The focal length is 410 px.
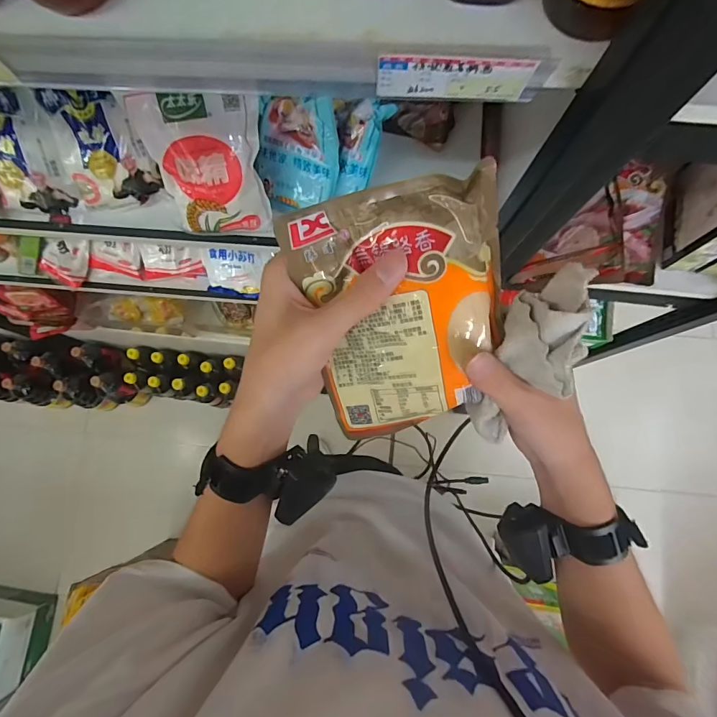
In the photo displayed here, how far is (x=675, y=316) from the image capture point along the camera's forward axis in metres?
0.690

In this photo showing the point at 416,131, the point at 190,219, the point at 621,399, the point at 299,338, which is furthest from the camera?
the point at 621,399

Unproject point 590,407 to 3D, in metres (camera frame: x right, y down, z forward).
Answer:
(1.032, 0.226, 1.905)

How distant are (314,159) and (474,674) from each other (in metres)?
0.556

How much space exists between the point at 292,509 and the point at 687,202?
2.076ft

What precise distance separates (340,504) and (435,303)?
32.0cm

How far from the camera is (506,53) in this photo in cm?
31.7

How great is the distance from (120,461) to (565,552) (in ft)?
5.076

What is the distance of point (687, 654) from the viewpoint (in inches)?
52.73

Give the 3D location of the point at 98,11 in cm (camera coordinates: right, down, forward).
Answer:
(-19.4, -25.7, 30.8)

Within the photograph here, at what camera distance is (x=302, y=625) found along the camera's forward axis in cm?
26.8

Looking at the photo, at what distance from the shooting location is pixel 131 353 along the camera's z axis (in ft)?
4.380

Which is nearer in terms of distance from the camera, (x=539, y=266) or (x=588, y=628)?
(x=588, y=628)

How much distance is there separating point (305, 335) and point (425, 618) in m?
0.244

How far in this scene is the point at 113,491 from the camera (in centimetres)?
143.9

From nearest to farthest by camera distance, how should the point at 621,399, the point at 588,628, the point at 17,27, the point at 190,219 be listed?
the point at 17,27
the point at 588,628
the point at 190,219
the point at 621,399

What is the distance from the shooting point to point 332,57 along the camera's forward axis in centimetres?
30.8

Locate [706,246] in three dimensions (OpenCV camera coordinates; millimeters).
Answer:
(430, -138, 549)

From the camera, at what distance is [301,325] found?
0.244 metres

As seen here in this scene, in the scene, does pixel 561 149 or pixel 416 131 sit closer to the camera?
pixel 561 149

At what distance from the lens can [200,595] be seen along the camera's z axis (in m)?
0.320

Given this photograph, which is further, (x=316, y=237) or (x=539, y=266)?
(x=539, y=266)

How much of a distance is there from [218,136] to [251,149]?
0.039m
